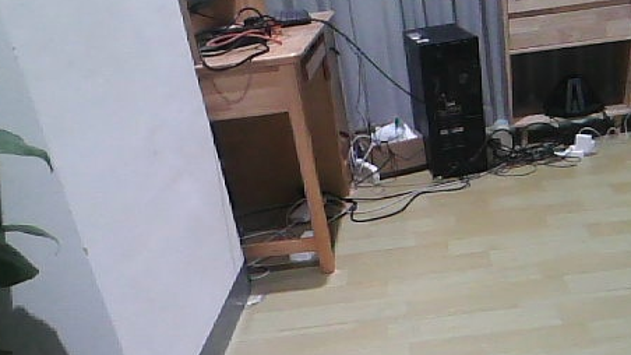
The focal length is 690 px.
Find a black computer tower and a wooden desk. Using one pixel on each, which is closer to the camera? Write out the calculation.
Black computer tower: at (447, 97), depth: about 294.1 cm
Wooden desk: at (274, 83), depth: about 209.8 cm
Compare the depths: 209.8 < 294.1
Closer to the camera: wooden desk
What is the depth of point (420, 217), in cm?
272.4
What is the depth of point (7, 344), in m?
1.339
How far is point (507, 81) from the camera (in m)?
3.292
